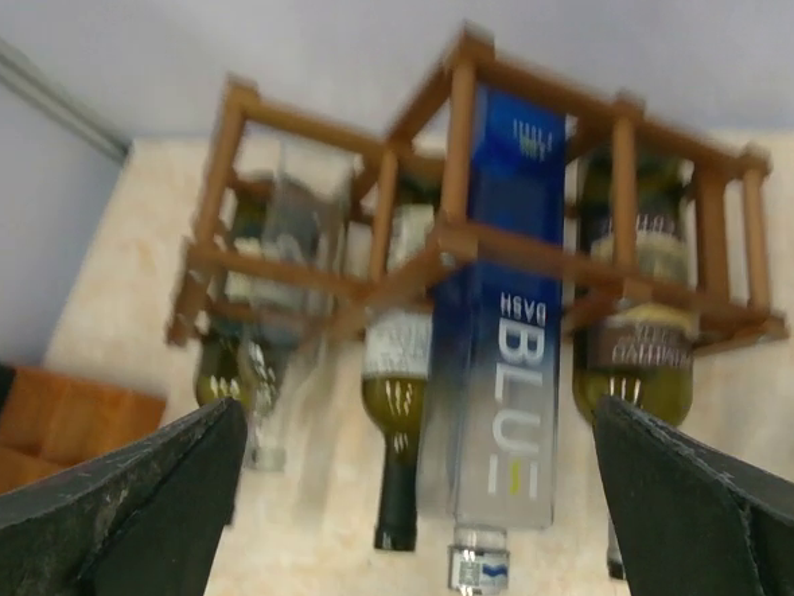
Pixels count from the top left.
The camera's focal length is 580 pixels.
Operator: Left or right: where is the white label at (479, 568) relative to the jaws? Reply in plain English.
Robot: Right for the white label at (479, 568).
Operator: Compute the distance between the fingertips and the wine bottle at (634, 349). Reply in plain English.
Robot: The fingertips are 23.0 cm from the wine bottle at (634, 349).
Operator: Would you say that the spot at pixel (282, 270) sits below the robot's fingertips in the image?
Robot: No.
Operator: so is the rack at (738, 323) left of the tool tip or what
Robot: no
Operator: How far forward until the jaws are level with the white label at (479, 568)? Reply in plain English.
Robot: About 1.7 cm, forward only.
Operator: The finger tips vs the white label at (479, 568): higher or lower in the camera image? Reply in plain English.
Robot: In the camera image, the finger tips appear higher than the white label at (479, 568).
